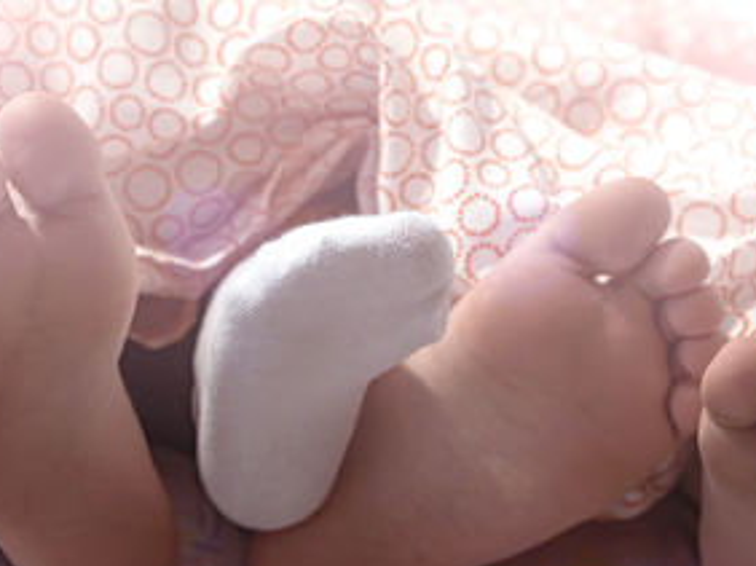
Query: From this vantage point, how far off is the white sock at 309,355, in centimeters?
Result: 56.1
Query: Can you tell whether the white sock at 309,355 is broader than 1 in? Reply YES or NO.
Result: YES
